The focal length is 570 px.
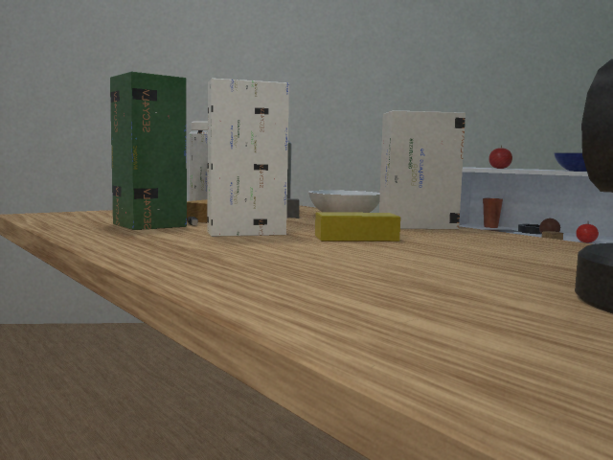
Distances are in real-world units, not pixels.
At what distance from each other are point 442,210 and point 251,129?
293mm

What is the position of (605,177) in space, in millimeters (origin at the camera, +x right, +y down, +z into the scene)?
(203, -35, 385)

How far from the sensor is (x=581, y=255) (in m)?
0.393

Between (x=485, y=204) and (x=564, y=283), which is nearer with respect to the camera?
(x=564, y=283)

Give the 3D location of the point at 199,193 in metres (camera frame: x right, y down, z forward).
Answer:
(-0.174, -0.060, 0.928)

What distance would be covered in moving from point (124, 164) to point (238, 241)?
19.6 cm

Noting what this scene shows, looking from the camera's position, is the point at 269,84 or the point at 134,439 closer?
the point at 269,84

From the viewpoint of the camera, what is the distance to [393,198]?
775 mm

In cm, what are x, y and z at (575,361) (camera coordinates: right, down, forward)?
(12.9, 6.3, 27.4)

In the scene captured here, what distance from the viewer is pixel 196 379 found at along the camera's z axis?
7.950 feet

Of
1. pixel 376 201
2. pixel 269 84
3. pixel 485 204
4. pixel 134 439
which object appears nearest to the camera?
pixel 269 84

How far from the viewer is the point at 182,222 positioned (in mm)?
744

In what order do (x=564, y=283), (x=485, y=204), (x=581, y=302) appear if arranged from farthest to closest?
(x=485, y=204) → (x=564, y=283) → (x=581, y=302)

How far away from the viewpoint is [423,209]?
2.559 feet

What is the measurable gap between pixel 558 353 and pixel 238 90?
475 millimetres

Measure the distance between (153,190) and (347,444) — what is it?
1.750 ft

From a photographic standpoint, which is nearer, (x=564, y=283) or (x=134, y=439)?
(x=564, y=283)

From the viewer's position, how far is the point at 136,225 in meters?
0.706

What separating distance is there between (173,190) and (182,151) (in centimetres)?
5.1

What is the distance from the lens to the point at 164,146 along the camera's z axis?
2.351 ft

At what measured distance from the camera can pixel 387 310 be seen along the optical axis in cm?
36.0

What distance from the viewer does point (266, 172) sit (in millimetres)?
674
